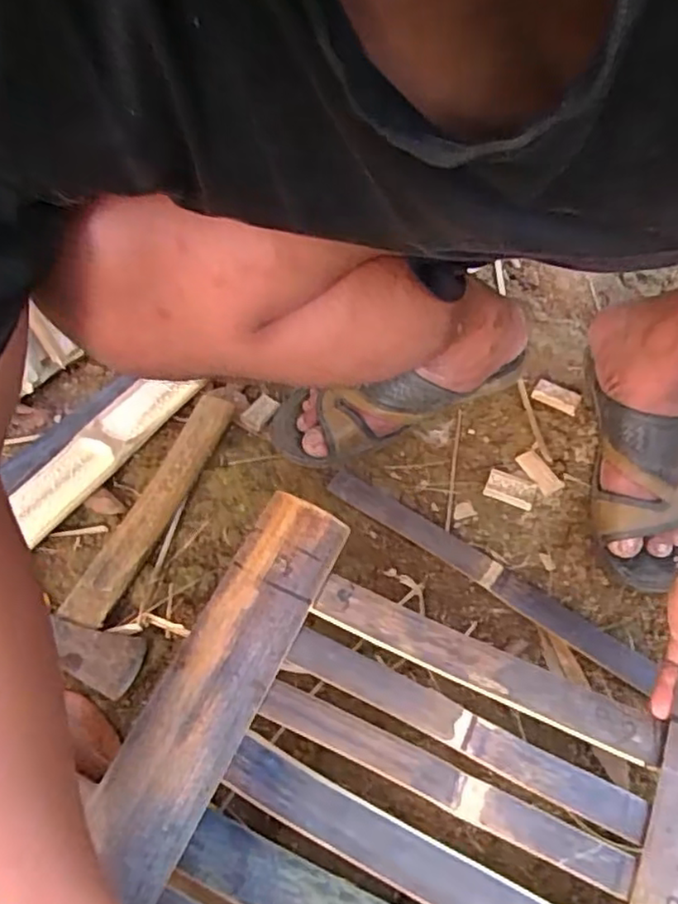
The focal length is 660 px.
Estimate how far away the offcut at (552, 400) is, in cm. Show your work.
Endpoints: (534, 387), (578, 406)
Real span ≈ 5.0 cm
Apparent span = √((578 - 534)² + (406 - 387)²) = 48 px
Distance = focal length · real span / apparent span = 660 · 5.0 / 48 = 68.8 cm
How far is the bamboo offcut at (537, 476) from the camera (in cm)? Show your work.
Endpoints: (522, 454), (556, 492)
Real span ≈ 4.9 cm
Apparent span = √((556 - 522)² + (492 - 454)²) = 51 px
Distance = focal length · real span / apparent span = 660 · 4.9 / 51 = 63.4 cm
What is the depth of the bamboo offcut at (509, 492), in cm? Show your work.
Endpoints: (486, 480), (535, 499)
Real span ≈ 4.8 cm
Apparent span = √((535 - 486)² + (499 - 480)²) = 53 px
Distance = focal length · real span / apparent span = 660 · 4.8 / 53 = 59.8 cm
